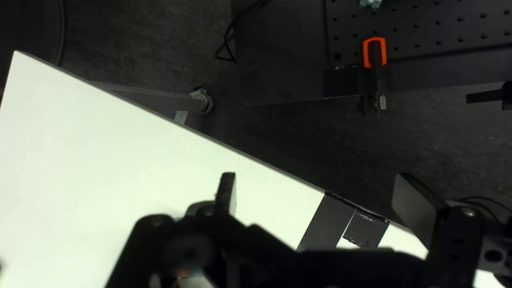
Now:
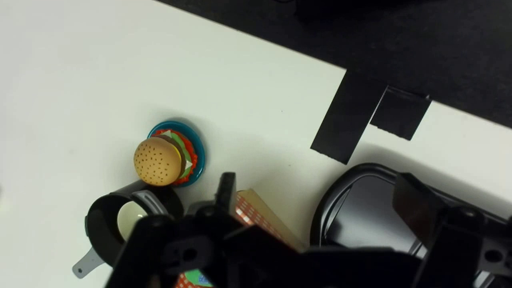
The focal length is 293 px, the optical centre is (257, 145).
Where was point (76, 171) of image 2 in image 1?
[84, 254]
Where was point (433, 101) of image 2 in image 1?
[390, 224]
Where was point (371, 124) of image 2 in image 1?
[343, 238]
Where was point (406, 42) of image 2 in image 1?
[377, 116]
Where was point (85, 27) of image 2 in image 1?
[108, 134]
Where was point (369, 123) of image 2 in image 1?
[342, 237]
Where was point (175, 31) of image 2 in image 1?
[186, 147]
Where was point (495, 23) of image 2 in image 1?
[451, 106]
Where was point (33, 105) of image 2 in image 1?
[51, 193]
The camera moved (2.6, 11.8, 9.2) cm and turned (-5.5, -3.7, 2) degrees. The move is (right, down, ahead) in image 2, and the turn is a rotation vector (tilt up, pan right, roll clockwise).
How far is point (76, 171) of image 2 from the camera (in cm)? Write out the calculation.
Same point in image 1: (84, 254)
Lens distortion: small
With the camera's turn undone = (84, 254) rotated by (5.5, 3.7, -2) degrees = (116, 225)
Parallax in y = 225 − 171 = 54 px
Pixels from centre = 225 − 145 = 80 px
Depth = (focal length × move down − pixels from centre × move ahead) / parallax = (293 × 11.8 − 80 × 9.2) / 54 = (3457.4 − 736) / 54 = 2721.4 / 54 = 50.4 cm
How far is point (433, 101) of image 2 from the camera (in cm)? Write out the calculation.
Same point in image 1: (390, 224)
Lens distortion: small
With the camera's turn undone = (390, 224) rotated by (5.5, 3.7, -2) degrees = (413, 192)
Parallax in y = 192 − 101 = 91 px
Pixels from centre = 192 − 145 = 47 px
Depth = (focal length × move down − pixels from centre × move ahead) / parallax = (293 × 11.8 − 47 × 9.2) / 91 = (3457.4 − 432.4) / 91 = 3025 / 91 = 33.2 cm
